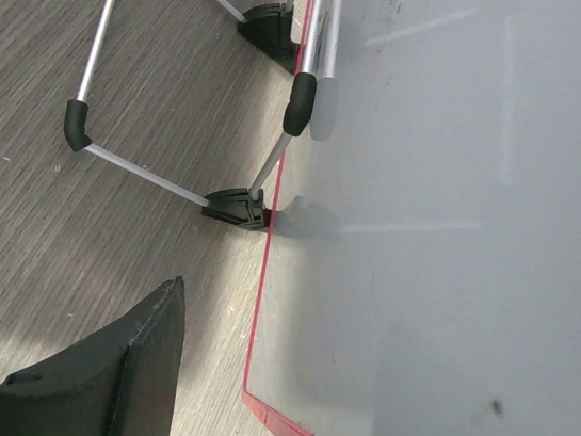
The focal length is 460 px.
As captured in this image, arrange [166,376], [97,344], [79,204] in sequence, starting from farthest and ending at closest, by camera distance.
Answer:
[79,204] > [166,376] > [97,344]

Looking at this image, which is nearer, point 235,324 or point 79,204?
point 79,204

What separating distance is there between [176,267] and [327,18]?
0.551 ft

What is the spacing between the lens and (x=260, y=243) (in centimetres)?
34.6

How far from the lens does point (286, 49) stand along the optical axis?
1.181ft

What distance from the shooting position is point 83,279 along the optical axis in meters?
0.241

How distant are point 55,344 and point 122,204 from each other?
85mm

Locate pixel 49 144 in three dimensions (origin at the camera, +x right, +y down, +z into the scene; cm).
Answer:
(-12.7, -3.9, 23.3)

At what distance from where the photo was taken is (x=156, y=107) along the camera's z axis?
285 millimetres

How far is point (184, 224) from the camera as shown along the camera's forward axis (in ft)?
0.967

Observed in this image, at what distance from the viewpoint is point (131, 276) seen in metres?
0.263

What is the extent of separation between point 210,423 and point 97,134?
0.198 m

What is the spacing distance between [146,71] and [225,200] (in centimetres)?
9.5

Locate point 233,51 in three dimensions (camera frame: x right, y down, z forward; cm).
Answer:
(-4.2, -12.2, 34.0)

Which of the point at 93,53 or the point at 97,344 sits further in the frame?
the point at 93,53

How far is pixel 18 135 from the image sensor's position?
0.221 meters

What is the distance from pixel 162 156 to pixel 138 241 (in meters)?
0.057

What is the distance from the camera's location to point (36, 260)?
0.223m

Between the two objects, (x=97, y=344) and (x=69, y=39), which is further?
(x=69, y=39)

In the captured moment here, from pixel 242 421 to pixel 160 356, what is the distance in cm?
24.5

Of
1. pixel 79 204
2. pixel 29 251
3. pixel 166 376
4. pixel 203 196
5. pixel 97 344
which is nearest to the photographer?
pixel 97 344

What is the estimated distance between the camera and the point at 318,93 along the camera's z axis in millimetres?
241

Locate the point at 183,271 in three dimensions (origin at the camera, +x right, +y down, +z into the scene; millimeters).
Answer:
(-69, 35, 292)
